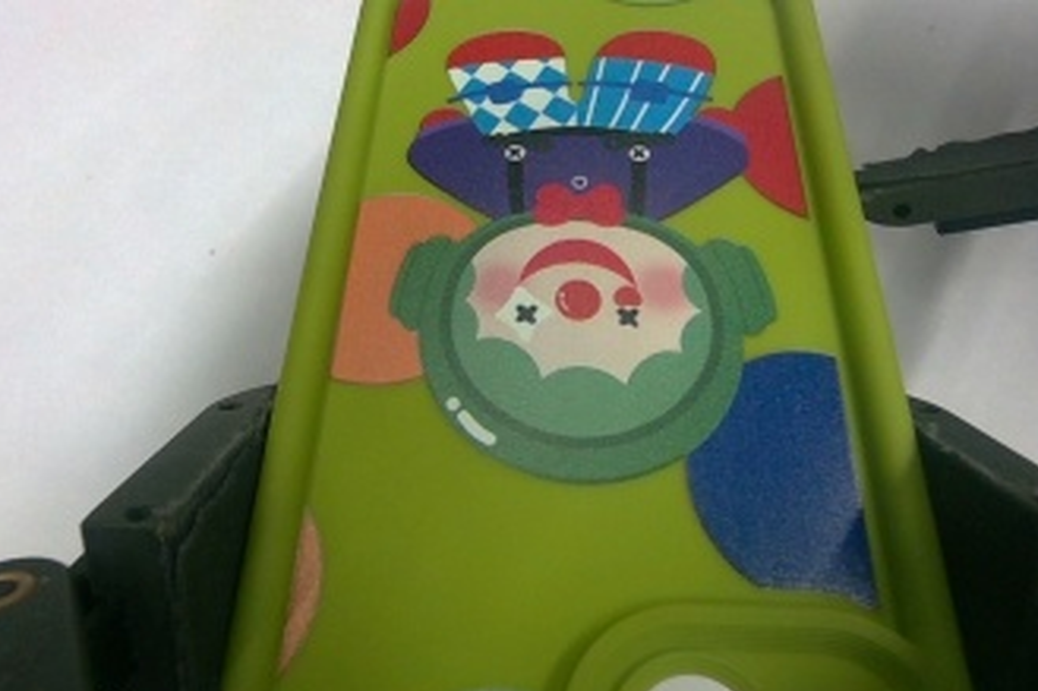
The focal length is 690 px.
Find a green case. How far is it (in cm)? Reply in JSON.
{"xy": [591, 537], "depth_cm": 6.7}
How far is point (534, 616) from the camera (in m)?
0.064
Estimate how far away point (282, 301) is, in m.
0.171
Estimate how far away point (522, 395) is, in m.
0.074
